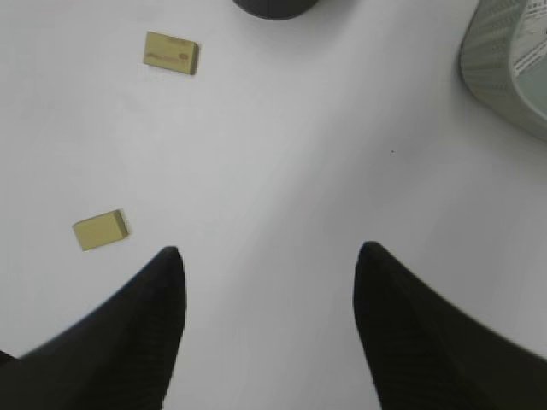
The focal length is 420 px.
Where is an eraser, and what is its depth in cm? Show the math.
Position in the image: (97, 231)
Edge pixels: (96, 216), (105, 244)
Size in pixels = √((105 - 96)² + (244 - 216)²) = 29 px
Real size ≈ 2.2 cm
Distance = focal length · real size / size in pixels = 420 · 2.2 / 29 = 31.9 cm
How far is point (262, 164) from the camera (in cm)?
31.0
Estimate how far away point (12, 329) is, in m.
0.337
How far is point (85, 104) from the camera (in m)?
0.300
